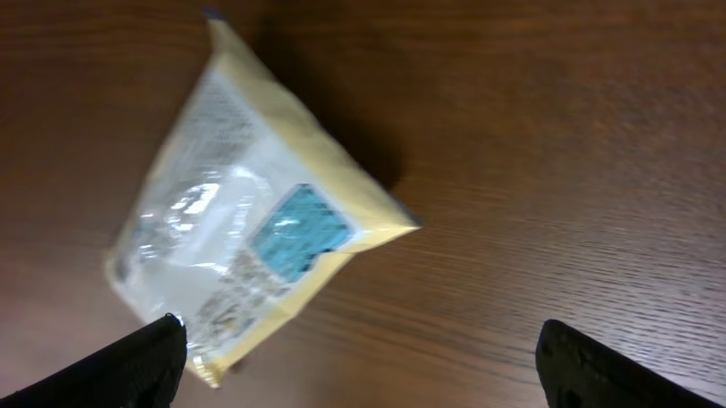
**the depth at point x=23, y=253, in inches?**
Depth: 13.1 in.

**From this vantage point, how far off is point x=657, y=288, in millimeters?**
About 164 mm.

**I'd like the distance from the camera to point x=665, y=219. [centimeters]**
Point x=665, y=219 sits about 15.5 cm away.

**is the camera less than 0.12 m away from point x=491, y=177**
No

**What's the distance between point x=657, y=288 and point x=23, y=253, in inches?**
Straight line: 18.6 in.

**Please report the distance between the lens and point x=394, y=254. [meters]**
That's 0.204 m.

